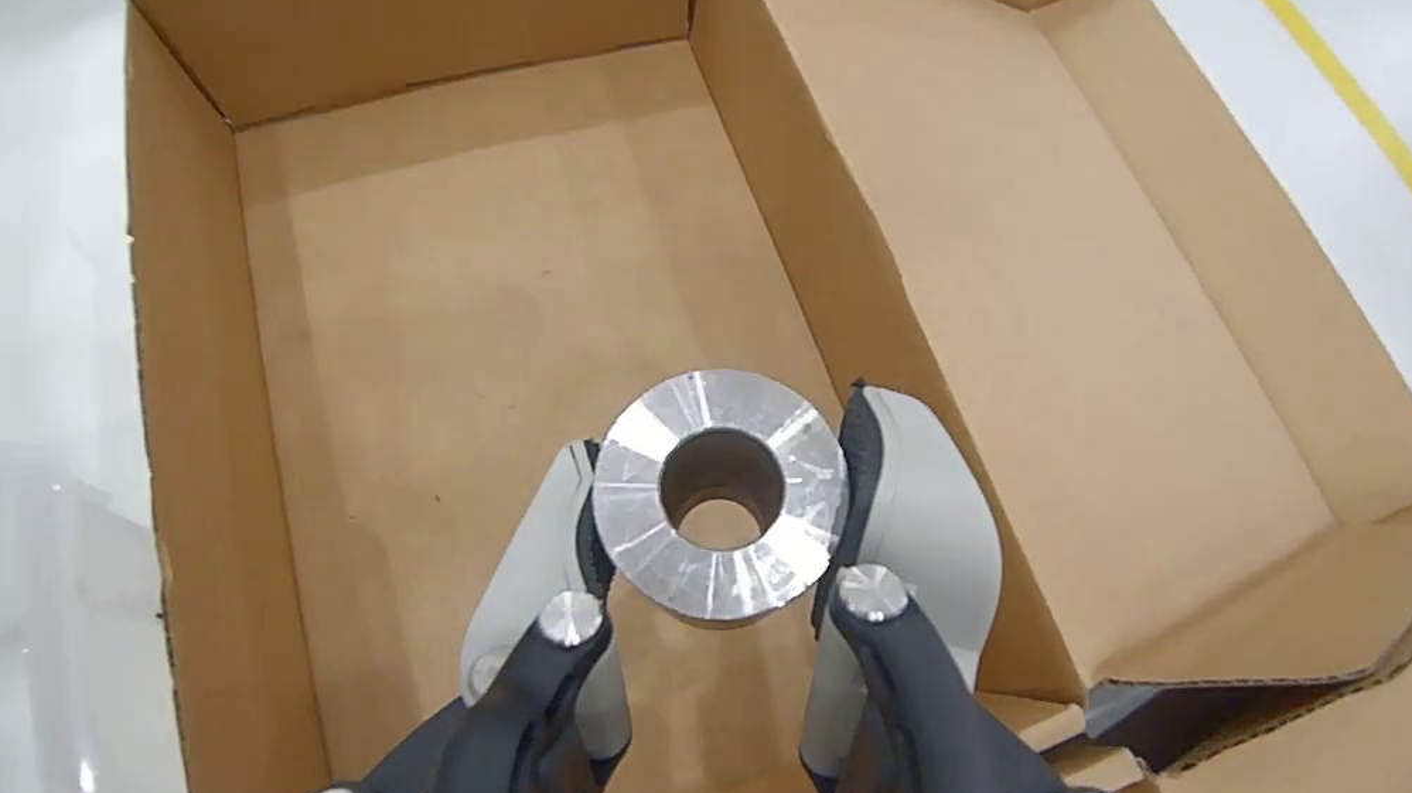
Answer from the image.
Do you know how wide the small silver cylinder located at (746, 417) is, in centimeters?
4.0
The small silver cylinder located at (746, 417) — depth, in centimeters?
11.3
